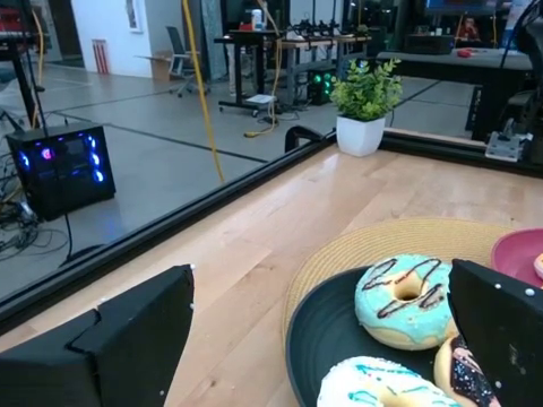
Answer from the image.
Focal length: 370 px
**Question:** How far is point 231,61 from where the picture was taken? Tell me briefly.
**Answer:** About 15.6 ft.

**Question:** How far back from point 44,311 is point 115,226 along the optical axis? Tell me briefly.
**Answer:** I'd say 6.2 ft.

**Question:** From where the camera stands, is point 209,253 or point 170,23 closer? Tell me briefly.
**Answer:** Point 209,253, I think.

